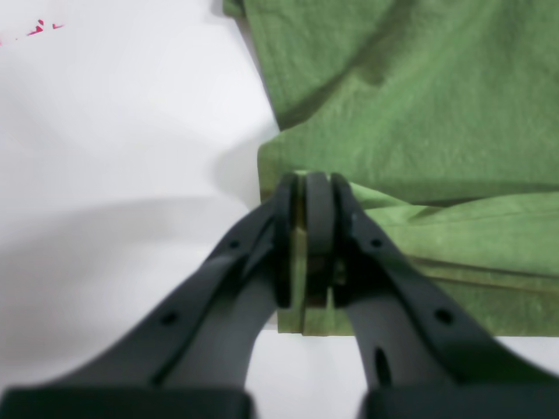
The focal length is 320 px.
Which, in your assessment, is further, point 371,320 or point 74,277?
point 74,277

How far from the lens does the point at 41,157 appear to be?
0.233 metres

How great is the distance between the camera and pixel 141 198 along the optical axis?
0.725 feet

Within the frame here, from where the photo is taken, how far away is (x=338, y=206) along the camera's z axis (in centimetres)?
10.2

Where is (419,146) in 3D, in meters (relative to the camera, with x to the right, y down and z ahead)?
(0.088, -0.039, 0.192)

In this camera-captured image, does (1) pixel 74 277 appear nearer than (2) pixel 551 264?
No

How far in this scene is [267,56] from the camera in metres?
0.197

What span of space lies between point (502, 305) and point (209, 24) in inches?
9.98

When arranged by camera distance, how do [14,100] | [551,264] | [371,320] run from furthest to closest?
[14,100], [551,264], [371,320]

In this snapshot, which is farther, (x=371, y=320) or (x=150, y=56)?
(x=150, y=56)

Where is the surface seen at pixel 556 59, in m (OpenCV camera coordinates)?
(0.170, -0.093, 0.177)

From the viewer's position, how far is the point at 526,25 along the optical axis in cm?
17.8

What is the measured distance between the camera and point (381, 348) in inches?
3.04

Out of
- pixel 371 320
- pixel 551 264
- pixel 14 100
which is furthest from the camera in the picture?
pixel 14 100

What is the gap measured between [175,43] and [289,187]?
0.511 ft

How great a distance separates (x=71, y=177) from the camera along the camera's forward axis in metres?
0.230

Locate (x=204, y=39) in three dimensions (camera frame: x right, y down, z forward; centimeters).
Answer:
(-4.6, -10.7, 20.5)

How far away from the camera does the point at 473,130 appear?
188mm

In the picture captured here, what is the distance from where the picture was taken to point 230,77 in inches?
8.01

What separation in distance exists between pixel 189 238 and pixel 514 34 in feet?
0.794

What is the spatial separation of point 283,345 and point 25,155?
0.720 ft

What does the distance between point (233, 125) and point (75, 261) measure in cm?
14.6

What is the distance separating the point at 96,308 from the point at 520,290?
0.279 metres
